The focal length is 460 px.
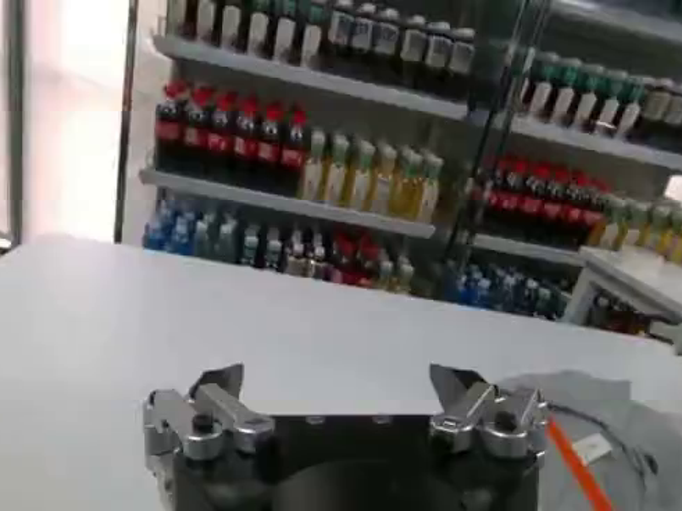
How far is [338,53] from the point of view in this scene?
1.290m

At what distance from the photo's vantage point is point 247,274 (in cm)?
60.9

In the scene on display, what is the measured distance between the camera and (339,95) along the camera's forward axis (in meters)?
1.604

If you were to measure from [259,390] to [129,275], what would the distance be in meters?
0.245

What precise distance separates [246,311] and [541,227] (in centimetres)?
125.9

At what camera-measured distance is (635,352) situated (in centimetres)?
67.8

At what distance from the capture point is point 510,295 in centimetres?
153.2

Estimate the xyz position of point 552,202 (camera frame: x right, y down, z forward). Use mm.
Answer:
(657, -167, 1476)

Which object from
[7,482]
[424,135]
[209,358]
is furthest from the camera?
[424,135]

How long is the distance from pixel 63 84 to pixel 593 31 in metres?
1.899

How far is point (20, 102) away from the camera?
172.9cm

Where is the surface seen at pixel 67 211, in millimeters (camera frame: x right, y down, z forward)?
(-1192, -190, 1917)

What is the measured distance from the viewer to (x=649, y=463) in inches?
16.78

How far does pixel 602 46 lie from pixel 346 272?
116.8 centimetres

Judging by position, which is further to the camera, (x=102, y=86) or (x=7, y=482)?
(x=102, y=86)

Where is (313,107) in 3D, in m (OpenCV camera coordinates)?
(-0.100, -0.516, 1.606)

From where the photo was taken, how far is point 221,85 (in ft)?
5.042

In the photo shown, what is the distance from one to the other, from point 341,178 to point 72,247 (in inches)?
35.63

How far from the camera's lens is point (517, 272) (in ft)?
5.311

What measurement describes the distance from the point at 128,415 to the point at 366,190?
1134 millimetres

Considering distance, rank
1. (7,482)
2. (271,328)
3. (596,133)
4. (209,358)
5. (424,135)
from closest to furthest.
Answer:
(7,482) → (209,358) → (271,328) → (596,133) → (424,135)

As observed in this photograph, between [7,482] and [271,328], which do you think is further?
[271,328]
